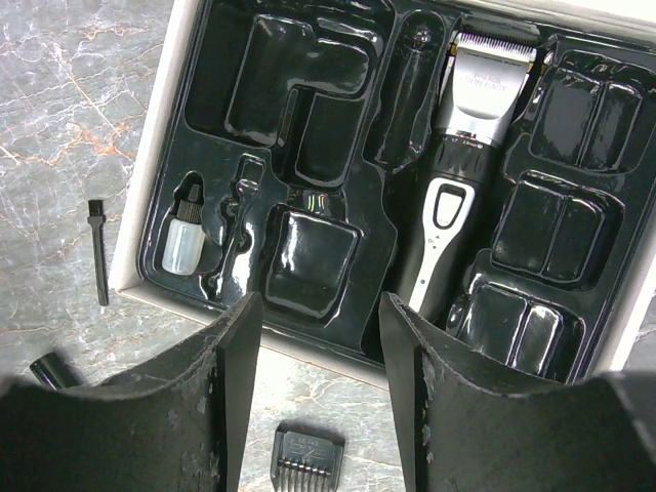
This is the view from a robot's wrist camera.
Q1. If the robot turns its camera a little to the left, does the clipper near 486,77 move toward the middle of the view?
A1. No

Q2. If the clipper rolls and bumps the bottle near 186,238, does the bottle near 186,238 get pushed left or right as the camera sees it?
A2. Left

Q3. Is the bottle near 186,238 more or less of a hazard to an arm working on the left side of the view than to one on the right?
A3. More

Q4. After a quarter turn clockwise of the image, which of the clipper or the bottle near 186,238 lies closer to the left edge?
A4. The bottle

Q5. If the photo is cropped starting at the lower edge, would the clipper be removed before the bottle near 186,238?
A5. No

